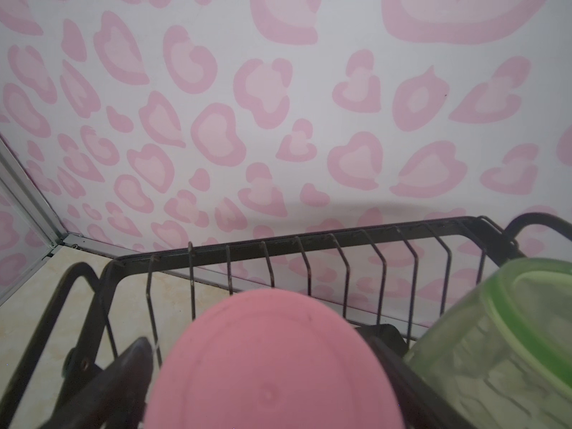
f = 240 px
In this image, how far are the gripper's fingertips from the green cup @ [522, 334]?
Around 0.091 m.
